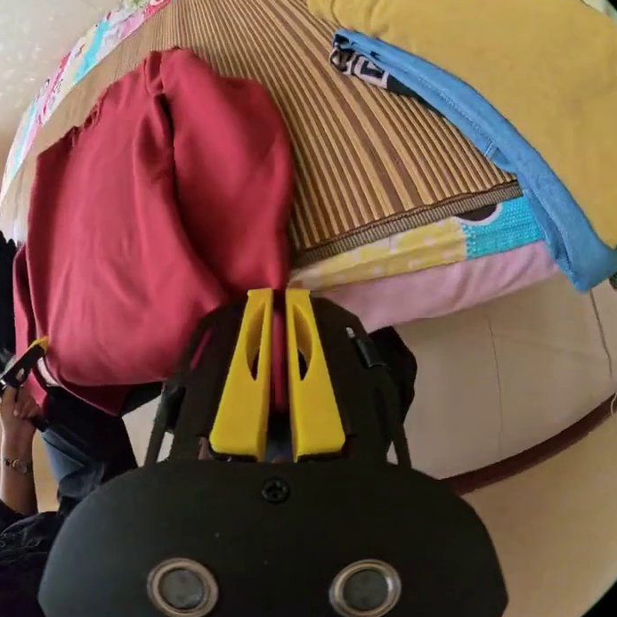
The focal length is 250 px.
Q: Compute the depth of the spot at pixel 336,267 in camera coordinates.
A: 0.179 meters
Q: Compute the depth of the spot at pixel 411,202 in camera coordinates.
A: 0.166 meters
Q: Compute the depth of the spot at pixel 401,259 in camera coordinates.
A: 0.169 meters
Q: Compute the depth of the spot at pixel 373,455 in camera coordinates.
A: 0.059 meters
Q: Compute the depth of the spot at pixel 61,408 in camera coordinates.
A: 0.340 meters
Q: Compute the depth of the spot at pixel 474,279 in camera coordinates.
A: 0.171 meters
